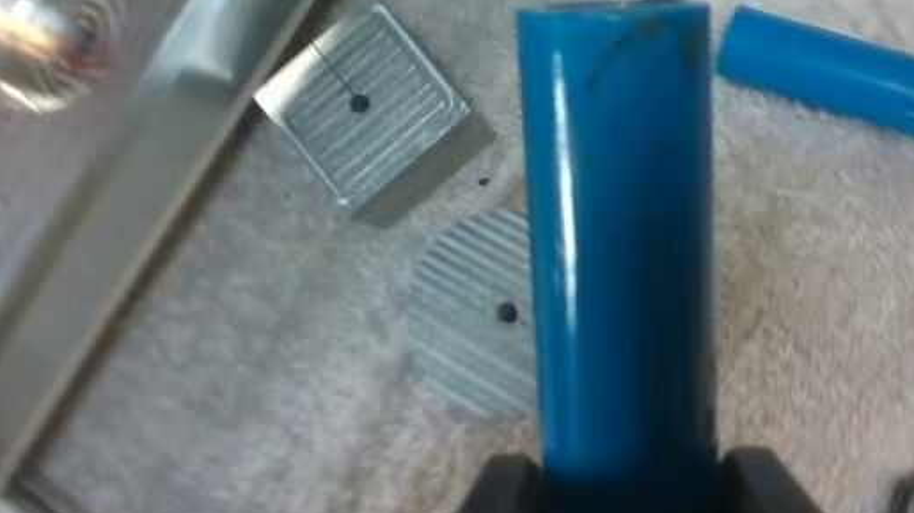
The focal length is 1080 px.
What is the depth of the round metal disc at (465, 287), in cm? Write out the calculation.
True size: about 4.4 cm
Edges: (462, 219), (471, 410)
Apparent size = sqrt((471 - 462)^2 + (410 - 219)^2) = 191 px
Distance from the camera = focal length * true size / apparent size = 1080 * 4.4 / 191 = 24.9 cm
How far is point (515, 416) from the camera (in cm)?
24.8
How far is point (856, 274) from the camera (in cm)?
26.4
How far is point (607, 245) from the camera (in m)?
0.083
